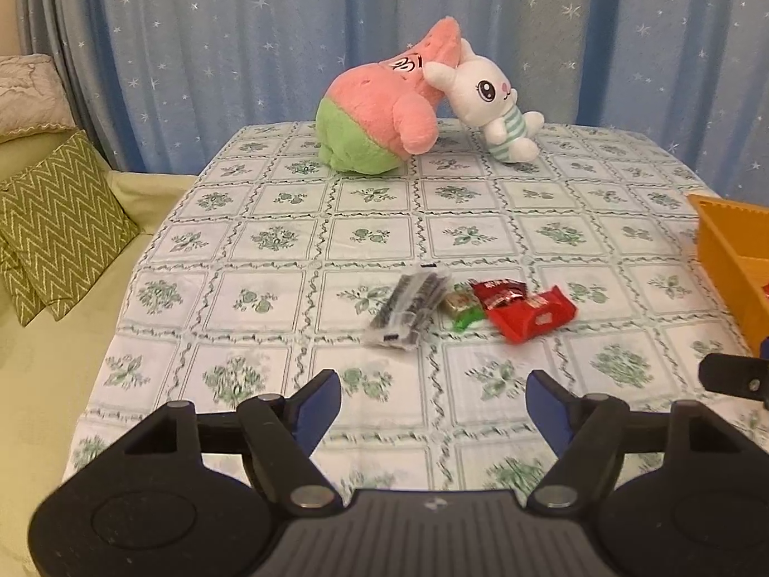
<question>Is the red packet located at x=531, y=317's width bigger than 71 mm? (yes/no)</question>
<answer>No</answer>
<question>Work out which of the white bunny plush located at x=478, y=90 and the red packet located at x=531, y=317 is closer to the camera.</question>
<answer>red packet</answer>
